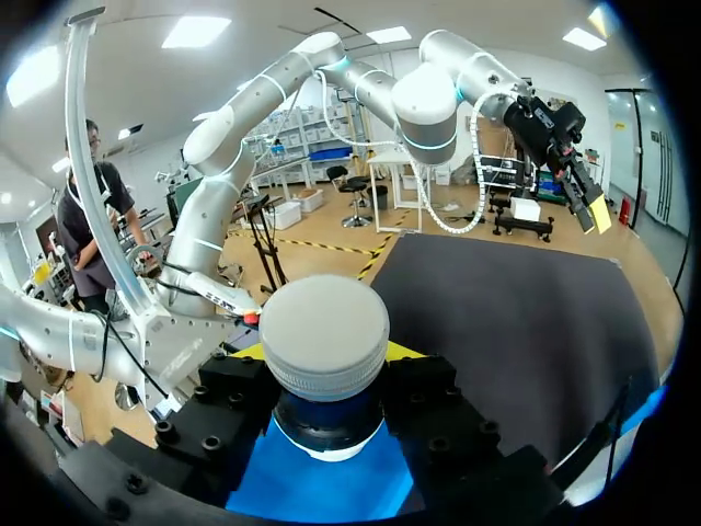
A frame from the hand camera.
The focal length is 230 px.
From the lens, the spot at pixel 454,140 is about 31 cm away.
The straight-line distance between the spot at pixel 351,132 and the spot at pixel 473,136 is 387 cm.
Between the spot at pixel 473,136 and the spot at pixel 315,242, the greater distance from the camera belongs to the spot at pixel 315,242.
